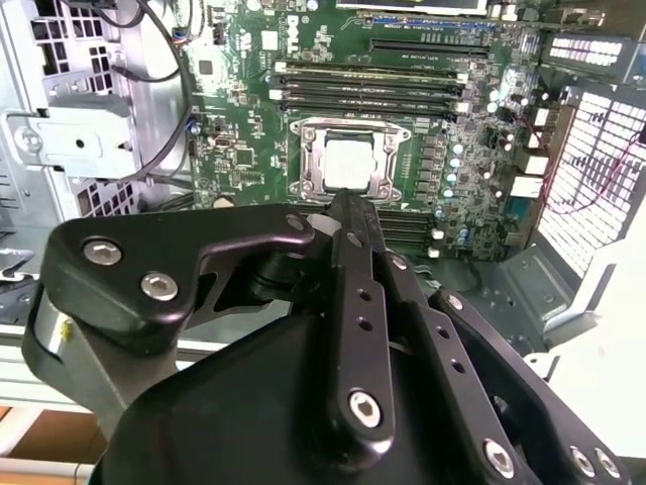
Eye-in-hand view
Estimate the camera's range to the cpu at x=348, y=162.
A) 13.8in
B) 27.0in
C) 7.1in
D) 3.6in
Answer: A
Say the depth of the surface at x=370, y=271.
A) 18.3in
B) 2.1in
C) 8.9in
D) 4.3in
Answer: D
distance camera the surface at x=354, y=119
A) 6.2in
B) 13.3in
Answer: B
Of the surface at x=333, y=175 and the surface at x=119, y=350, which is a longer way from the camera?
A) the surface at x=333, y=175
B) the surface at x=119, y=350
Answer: A
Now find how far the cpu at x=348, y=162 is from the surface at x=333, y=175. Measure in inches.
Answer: 0.7in
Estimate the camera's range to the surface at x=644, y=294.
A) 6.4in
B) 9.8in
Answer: B
